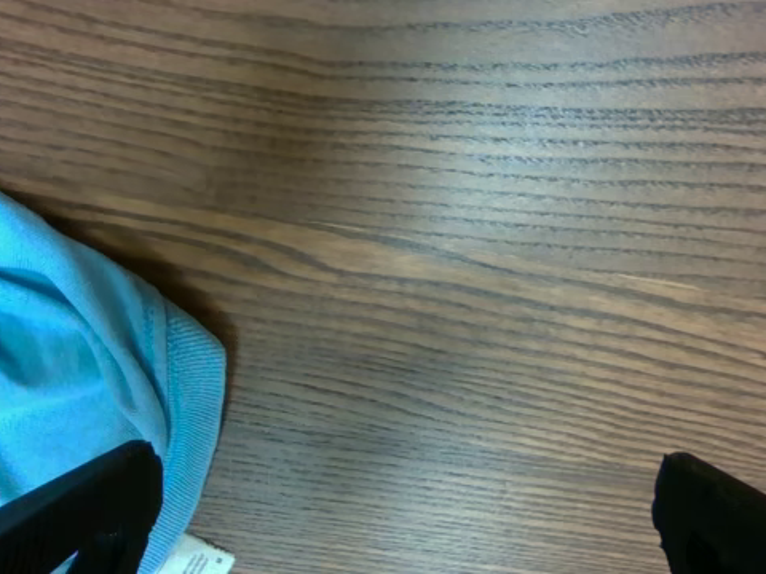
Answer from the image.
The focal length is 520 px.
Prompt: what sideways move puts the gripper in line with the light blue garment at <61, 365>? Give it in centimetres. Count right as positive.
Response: -11.5

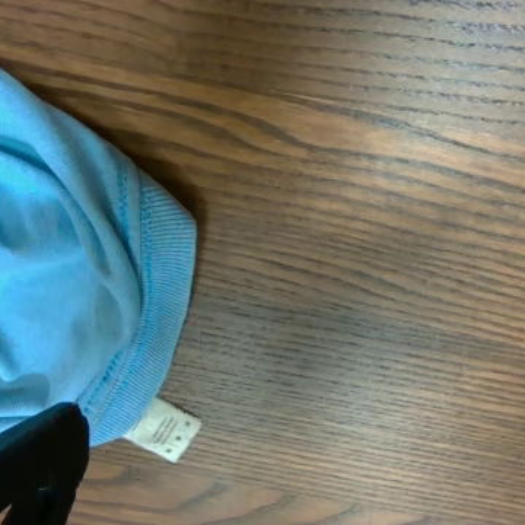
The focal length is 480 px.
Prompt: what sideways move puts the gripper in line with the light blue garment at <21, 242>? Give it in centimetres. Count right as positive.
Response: -9.9

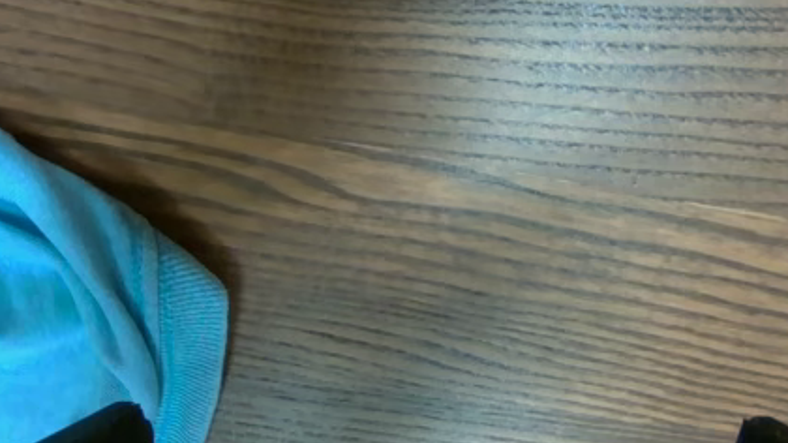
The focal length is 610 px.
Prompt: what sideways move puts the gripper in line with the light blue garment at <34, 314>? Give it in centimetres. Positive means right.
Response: -11.5

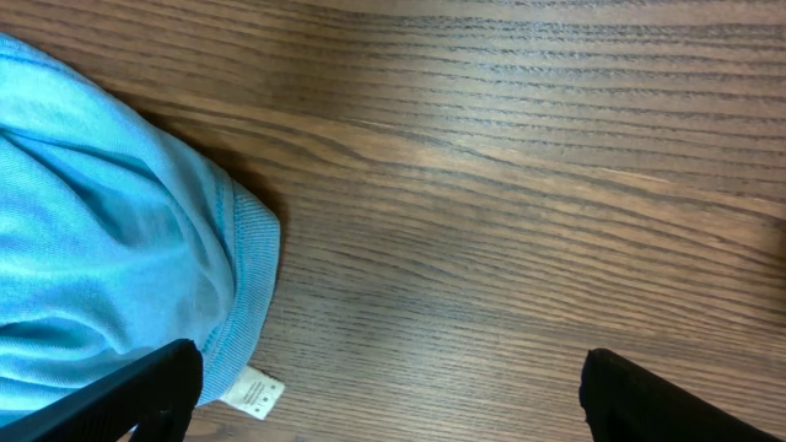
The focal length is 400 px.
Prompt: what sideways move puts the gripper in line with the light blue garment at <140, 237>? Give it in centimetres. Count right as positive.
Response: -10.4

